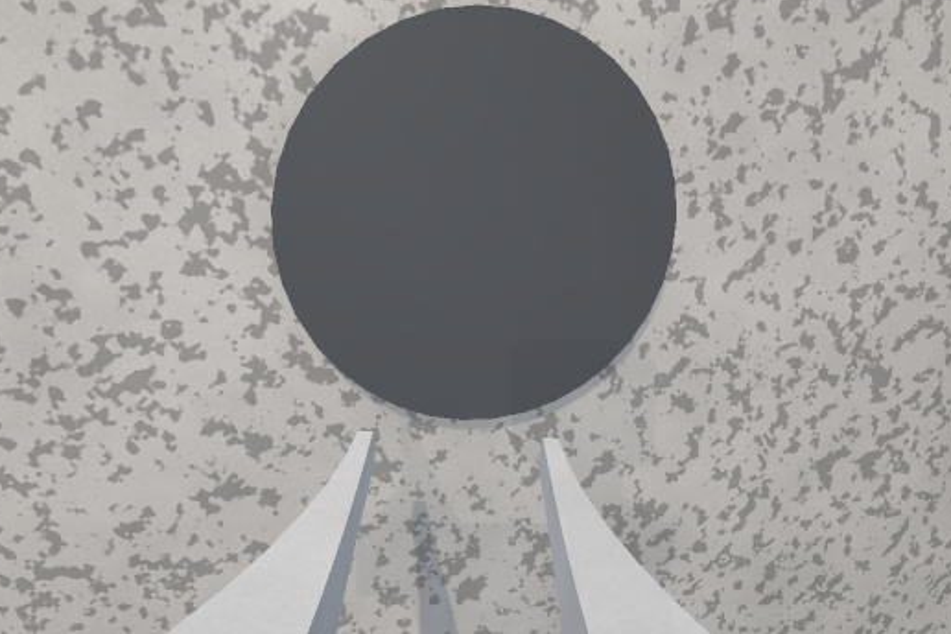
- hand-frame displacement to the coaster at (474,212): right by 0.4 centimetres, up by 4.5 centimetres, forward by 3.6 centimetres
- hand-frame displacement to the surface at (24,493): left by 11.0 centimetres, down by 2.1 centimetres, forward by 0.9 centimetres
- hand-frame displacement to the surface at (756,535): right by 10.0 centimetres, down by 6.8 centimetres, forward by 3.9 centimetres
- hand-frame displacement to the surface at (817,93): right by 9.8 centimetres, up by 7.2 centimetres, forward by 6.2 centimetres
